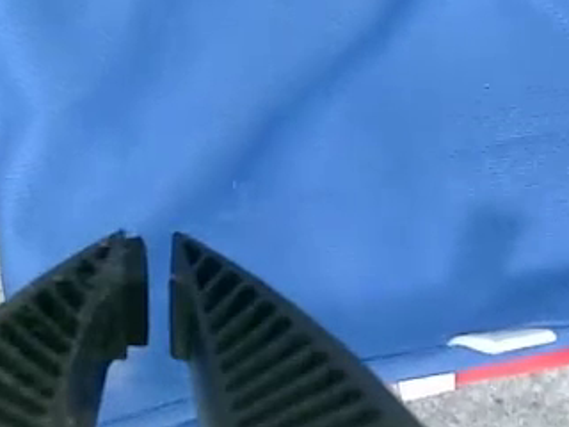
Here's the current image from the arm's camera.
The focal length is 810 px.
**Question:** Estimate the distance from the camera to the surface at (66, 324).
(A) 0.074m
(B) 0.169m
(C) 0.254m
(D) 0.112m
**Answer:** D

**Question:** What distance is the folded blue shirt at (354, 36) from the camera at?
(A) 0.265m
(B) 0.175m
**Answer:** B

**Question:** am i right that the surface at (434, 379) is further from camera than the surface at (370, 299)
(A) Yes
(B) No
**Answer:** A

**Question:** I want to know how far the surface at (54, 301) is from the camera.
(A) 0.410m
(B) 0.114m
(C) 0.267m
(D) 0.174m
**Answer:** B

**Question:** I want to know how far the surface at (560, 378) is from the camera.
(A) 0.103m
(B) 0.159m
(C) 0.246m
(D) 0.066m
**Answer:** C

